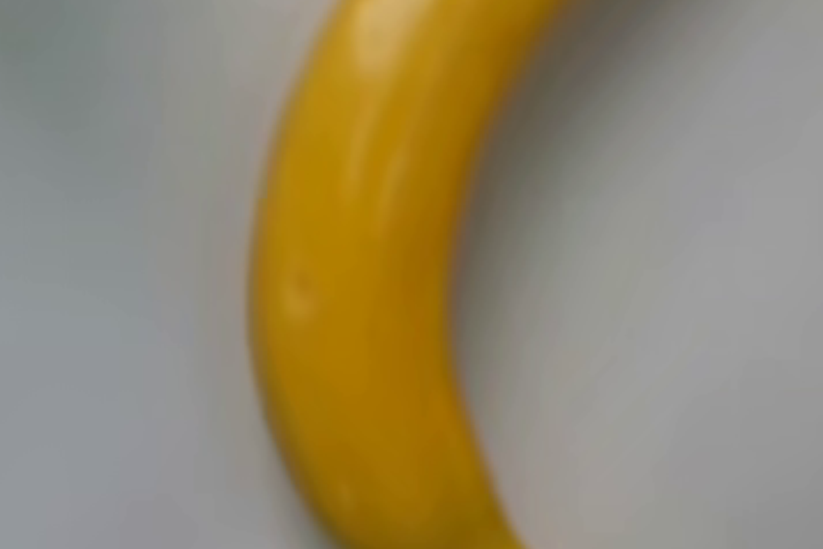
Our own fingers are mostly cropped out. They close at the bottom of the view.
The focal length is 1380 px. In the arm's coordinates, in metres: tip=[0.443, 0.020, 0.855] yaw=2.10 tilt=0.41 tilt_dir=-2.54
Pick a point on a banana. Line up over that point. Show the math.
Banana: pixel (418, 187)
Going straight down, the gripper lands at: (312, 369)
Offset right in the image: about 0.019 m
Offset up in the image: about 0.030 m
Image right, in the arm's axes = (cos(yaw), sin(yaw)) = (cos(2.10), sin(2.10)) = (-0.505, 0.863)
Image up, in the arm's axes = (-sin(yaw), cos(yaw)) = (-0.863, -0.505)
Move = offset right * image right + offset up * image up = 0.019 * (-0.505, 0.863) + 0.030 * (-0.863, -0.505) = (-0.035, 0.001) m
New position = tip + move = (0.443, 0.020) + (-0.035, 0.001) = (0.408, 0.021) m
Length of the move = sqrt((-0.035)^2 + 0.001^2) = 0.035 m
Lined up before moving (within 0.02 m)? 0.035 >= 0.02, so no
